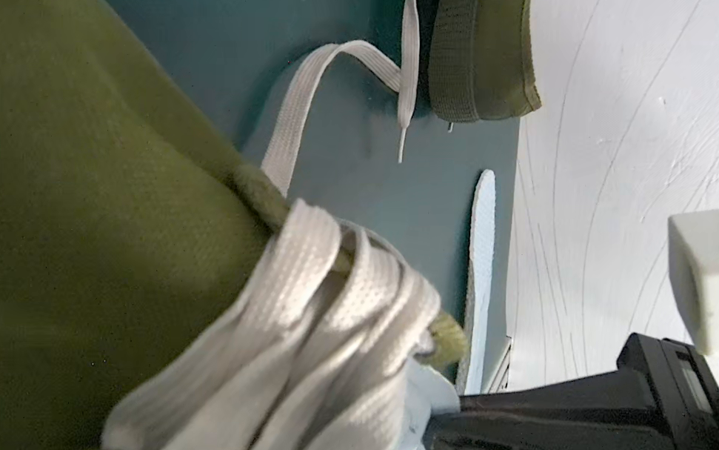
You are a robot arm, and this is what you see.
Guess how far the spot at (457, 73) is from the lens. Give it in meters. A rough figure will do. 0.30m
Find the distance between the spot at (503, 267) and the camera. Give it in meters. A rough figure will do. 0.65m
Which is closer: the spot at (336, 358), the spot at (246, 27)? the spot at (336, 358)
depth of the spot at (640, 170)
Give it in meters. A rough figure will do. 0.62m
